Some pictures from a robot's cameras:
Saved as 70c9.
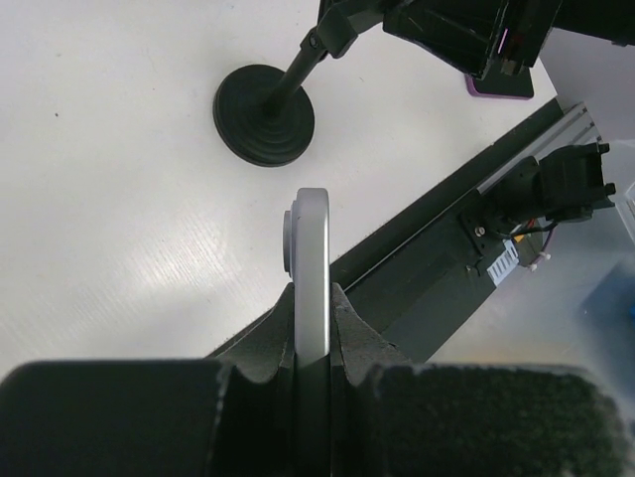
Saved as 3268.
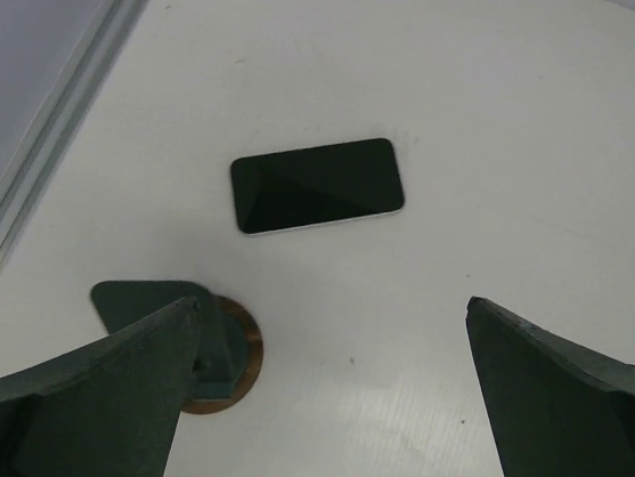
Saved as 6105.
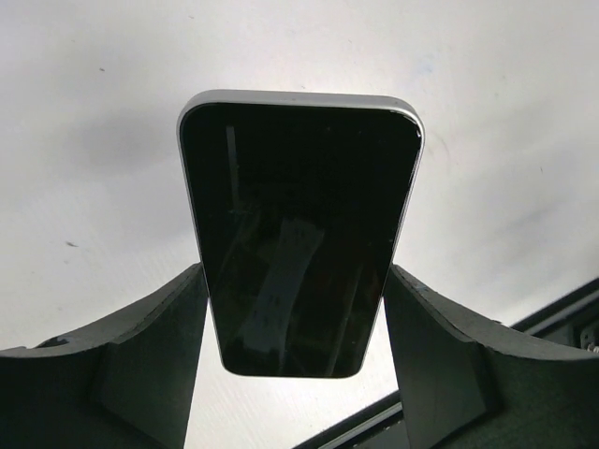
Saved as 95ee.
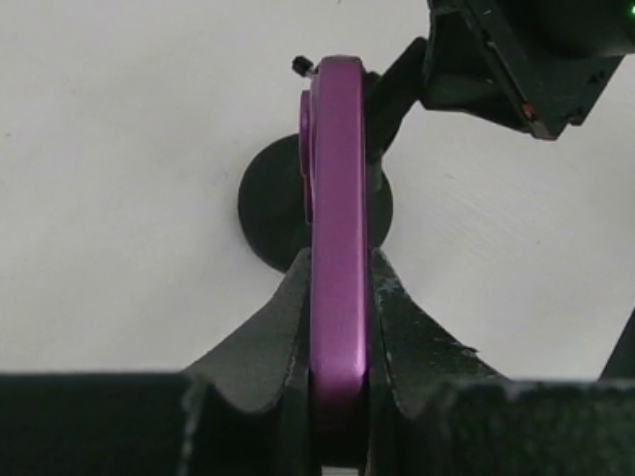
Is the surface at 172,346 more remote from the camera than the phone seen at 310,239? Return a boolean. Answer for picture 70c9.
True
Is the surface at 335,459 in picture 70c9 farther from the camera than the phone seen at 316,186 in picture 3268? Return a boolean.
False
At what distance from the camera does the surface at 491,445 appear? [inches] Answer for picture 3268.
13.6in
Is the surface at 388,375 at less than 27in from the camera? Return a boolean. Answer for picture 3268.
True
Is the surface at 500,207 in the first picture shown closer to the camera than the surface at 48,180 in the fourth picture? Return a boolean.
False
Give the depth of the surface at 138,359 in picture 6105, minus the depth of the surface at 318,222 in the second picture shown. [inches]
-11.8in
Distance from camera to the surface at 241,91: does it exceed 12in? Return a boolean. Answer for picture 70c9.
True
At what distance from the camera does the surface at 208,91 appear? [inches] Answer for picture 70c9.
15.9in
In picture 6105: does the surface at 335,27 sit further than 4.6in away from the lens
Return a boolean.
True
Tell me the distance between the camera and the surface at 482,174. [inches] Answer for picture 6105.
14.2in
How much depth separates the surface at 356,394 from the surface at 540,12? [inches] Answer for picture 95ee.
4.5in
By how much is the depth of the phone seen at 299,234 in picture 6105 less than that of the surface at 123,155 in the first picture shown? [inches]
9.3in
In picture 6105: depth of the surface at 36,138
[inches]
9.5in
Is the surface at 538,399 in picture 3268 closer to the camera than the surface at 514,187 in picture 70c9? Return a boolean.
True
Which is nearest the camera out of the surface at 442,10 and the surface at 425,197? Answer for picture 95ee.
The surface at 442,10
